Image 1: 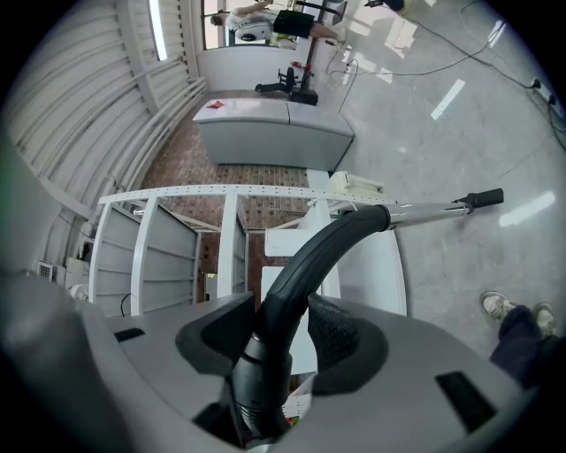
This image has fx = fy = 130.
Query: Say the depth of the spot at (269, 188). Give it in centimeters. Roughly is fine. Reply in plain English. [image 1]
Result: The spot at (269, 188) has a depth from the camera of 60 cm.
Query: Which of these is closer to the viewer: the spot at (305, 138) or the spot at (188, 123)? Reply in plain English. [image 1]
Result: Of the spot at (305, 138) and the spot at (188, 123), the lower depth value goes to the spot at (305, 138).
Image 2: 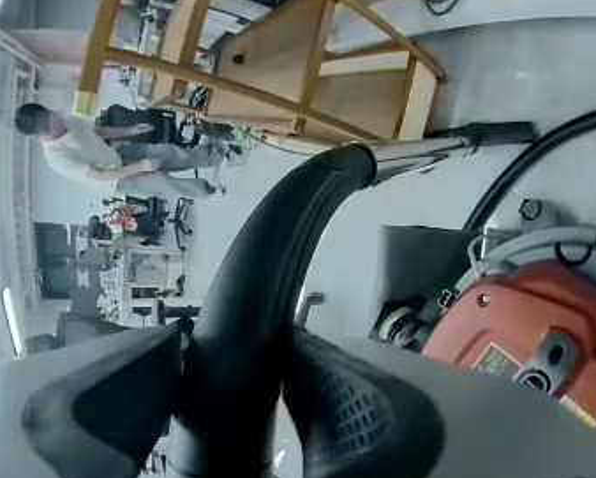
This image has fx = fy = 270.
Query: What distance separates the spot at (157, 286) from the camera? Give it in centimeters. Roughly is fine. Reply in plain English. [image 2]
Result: In camera coordinates, the spot at (157, 286) has a depth of 291 cm.
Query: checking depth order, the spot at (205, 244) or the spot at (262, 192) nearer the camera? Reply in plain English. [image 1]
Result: Out of the spot at (205, 244) and the spot at (262, 192), closest to the camera is the spot at (262, 192).
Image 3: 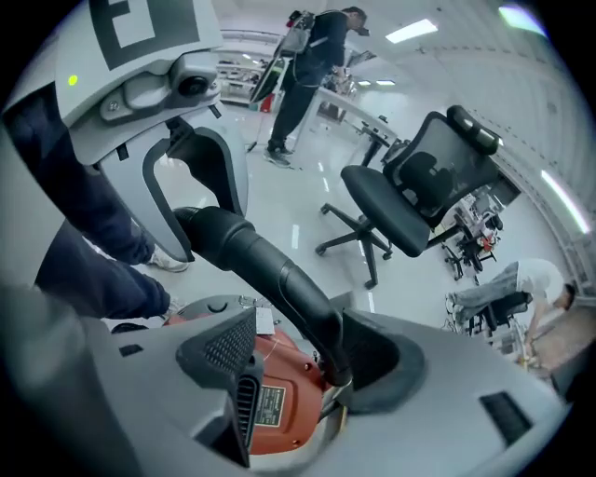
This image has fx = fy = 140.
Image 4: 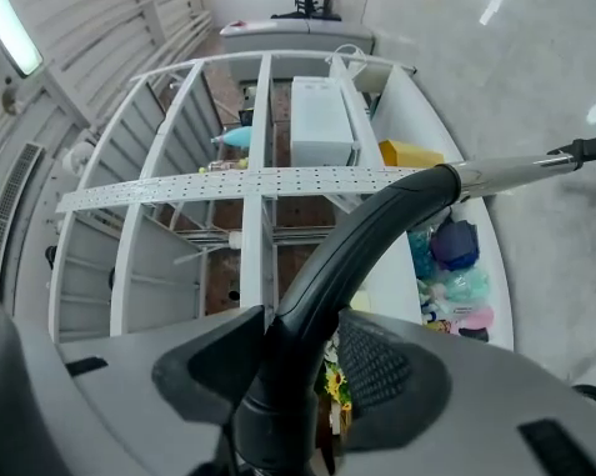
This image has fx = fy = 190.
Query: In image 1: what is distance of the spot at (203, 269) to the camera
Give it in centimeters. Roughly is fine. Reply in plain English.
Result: The distance between the lens and the spot at (203, 269) is 102 cm.
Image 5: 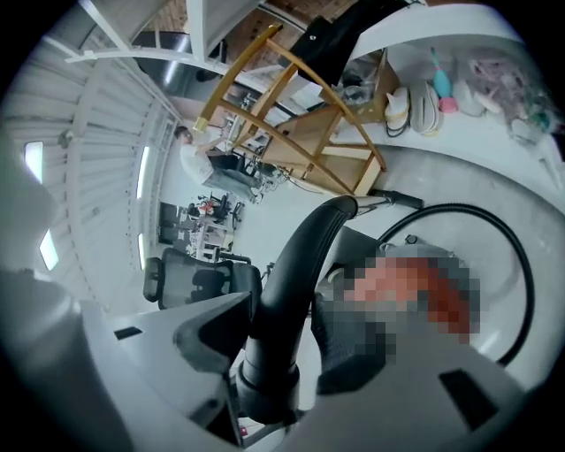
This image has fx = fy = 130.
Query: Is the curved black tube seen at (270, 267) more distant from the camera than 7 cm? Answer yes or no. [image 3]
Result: Yes.
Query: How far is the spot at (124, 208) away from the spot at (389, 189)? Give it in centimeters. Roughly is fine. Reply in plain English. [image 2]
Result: The distance from the spot at (124, 208) to the spot at (389, 189) is 268 cm.
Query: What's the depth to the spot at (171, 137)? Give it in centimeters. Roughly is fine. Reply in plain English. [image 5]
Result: The depth of the spot at (171, 137) is 287 cm.
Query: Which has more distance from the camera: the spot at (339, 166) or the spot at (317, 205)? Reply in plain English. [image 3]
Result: When the spot at (317, 205) and the spot at (339, 166) are compared by camera distance, the farther is the spot at (339, 166).
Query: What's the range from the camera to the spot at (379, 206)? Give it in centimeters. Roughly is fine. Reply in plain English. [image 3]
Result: In camera coordinates, the spot at (379, 206) has a depth of 51 cm.
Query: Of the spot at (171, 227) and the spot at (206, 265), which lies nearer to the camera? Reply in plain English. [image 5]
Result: Of the spot at (171, 227) and the spot at (206, 265), nearest the camera position is the spot at (206, 265).
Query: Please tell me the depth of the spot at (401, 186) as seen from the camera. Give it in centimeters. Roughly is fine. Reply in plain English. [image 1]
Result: The distance from the camera to the spot at (401, 186) is 68 cm.
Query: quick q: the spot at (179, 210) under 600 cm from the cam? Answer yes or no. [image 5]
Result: Yes.
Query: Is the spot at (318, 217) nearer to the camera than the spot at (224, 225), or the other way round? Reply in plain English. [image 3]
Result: Between the spot at (224, 225) and the spot at (318, 217), the one closer to the camera is the spot at (224, 225).
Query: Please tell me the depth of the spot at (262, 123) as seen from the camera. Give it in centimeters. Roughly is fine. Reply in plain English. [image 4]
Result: Relative to the camera, the spot at (262, 123) sits at a depth of 63 cm.
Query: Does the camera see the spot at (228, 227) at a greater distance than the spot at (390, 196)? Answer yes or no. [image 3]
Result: No.
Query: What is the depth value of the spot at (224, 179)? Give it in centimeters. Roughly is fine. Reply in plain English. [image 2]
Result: The spot at (224, 179) appears at a camera distance of 191 cm.
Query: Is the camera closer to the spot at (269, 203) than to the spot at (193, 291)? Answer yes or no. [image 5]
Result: No.
